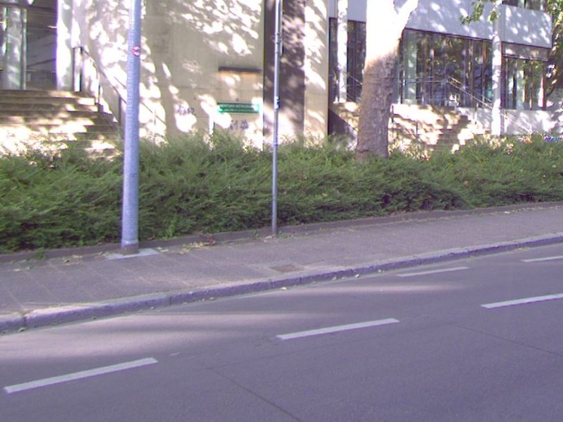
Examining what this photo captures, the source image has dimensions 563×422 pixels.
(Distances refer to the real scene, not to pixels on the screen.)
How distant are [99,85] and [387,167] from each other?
339 inches

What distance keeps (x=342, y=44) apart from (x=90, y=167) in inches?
511

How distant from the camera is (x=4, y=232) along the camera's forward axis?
26.0ft

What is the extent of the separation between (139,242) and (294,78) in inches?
453

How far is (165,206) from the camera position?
9.25 m

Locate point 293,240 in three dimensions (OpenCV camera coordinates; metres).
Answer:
(0.17, 0.36, 9.09)

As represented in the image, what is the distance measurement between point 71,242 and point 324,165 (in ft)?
13.2

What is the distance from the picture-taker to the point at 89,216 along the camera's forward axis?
8.48 m

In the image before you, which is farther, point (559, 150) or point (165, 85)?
point (165, 85)

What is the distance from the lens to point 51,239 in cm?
819

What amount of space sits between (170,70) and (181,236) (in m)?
9.09

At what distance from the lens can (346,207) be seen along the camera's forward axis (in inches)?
409

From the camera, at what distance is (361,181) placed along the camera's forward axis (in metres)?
10.7

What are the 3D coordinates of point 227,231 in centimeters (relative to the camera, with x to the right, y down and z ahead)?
(-68, 25, 924)

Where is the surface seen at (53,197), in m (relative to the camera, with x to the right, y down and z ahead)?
(-2.63, -0.18, 8.50)

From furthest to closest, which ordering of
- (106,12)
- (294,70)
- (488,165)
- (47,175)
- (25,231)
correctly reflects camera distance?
(294,70) > (106,12) > (488,165) > (47,175) > (25,231)

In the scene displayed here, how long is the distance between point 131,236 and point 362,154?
4.52 m

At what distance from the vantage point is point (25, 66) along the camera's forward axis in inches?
821

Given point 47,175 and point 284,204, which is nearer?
point 47,175

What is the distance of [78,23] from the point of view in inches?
691

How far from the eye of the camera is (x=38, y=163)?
375 inches

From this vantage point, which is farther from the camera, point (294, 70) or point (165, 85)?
point (294, 70)

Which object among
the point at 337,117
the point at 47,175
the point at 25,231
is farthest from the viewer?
the point at 337,117
